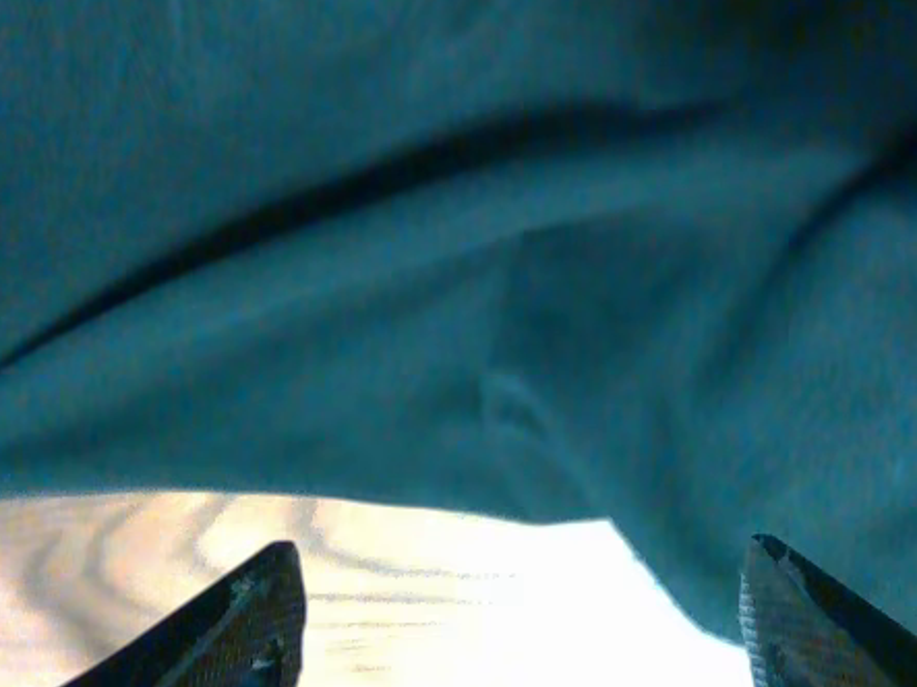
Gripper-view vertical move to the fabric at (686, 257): up
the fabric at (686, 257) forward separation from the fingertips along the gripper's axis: 11.9 cm
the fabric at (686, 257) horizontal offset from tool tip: 4.9 cm to the right
